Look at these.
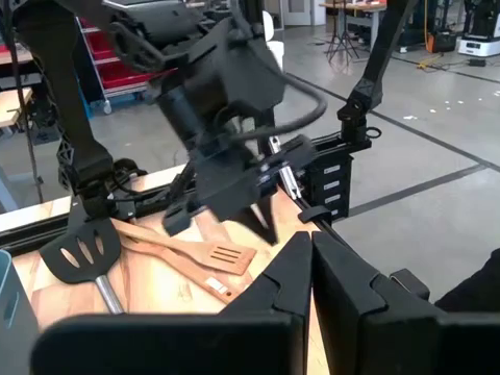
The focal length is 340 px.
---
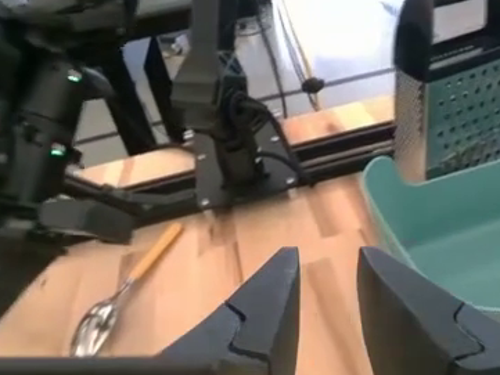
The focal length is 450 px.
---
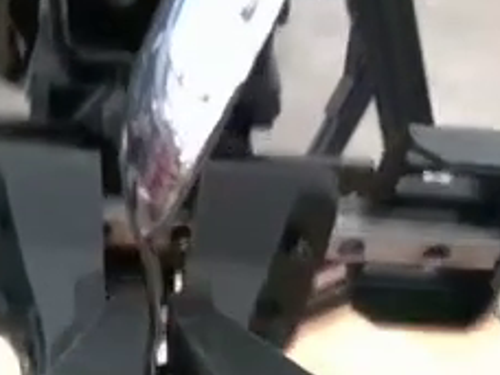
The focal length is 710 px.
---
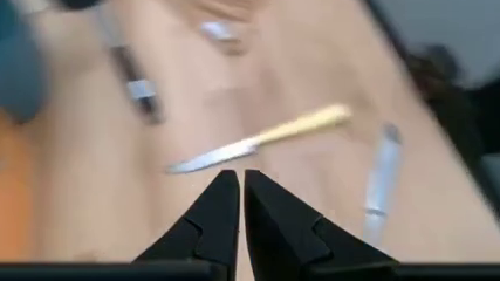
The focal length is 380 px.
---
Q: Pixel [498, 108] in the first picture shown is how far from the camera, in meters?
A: 3.001 metres
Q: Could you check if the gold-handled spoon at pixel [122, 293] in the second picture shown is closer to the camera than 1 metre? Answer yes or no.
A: yes
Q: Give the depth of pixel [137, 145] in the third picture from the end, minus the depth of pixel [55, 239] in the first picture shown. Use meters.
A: 0.445 metres
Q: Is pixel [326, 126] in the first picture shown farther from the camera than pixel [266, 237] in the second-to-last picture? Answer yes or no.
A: yes
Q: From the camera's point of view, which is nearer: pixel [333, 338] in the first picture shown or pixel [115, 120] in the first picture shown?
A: pixel [333, 338] in the first picture shown
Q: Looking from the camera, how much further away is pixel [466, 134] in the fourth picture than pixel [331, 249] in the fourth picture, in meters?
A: 0.378 metres
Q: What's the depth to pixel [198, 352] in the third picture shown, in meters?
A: 0.085 metres
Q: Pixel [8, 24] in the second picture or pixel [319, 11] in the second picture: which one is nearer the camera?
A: pixel [8, 24] in the second picture
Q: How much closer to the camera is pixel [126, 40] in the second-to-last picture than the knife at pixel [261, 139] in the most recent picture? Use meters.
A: 0.274 metres
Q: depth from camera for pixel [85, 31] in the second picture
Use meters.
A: 0.337 metres
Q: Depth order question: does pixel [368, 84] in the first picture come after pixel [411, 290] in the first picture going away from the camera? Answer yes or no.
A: yes
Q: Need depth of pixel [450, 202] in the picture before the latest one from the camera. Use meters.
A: 0.190 metres
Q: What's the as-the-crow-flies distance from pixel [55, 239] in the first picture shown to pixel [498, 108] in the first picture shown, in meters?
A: 3.709 metres
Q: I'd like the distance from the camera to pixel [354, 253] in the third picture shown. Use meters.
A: 0.182 metres
